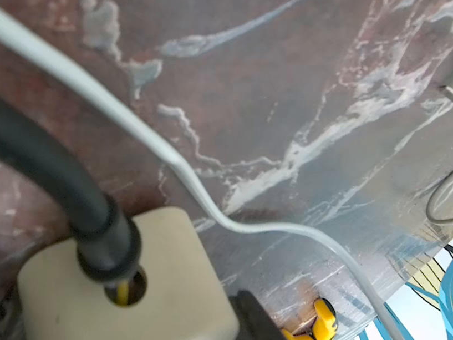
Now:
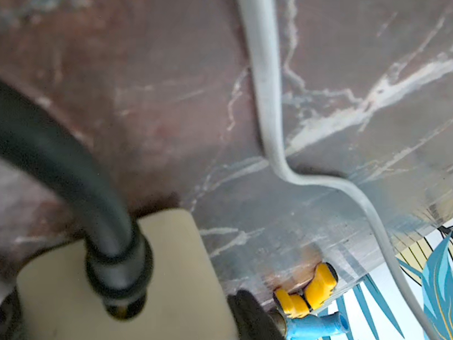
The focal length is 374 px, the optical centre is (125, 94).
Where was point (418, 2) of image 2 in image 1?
[293, 93]
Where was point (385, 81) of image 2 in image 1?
[296, 145]
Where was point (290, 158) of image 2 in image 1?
[233, 214]
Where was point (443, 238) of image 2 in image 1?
[452, 257]
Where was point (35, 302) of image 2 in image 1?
moved
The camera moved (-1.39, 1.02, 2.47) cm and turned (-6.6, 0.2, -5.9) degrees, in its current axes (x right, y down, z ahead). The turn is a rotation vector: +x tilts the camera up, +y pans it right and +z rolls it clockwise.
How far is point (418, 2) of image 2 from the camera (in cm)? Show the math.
In image 1: (293, 93)
Lens distortion: small, but non-square pixels can throw off triangulation
Estimated depth ≈ 7.5 cm
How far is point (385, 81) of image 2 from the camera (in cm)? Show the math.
In image 1: (296, 145)
Lens distortion: small
With the camera's turn undone = (296, 145) rotated by (6.6, -0.2, 5.9) degrees = (289, 119)
Shift in x = 289 - 385 = -96 px
Pixels from centre = 289 - 125 = 164 px
Depth = (focal length * move right - pixels from centre * move ahead) / shift = (374 * (-1.39) - 164 * 2.47) / (-96) = (-519.86 - 405.08) / (-96) = -924.94 / (-96) = 9.6 cm
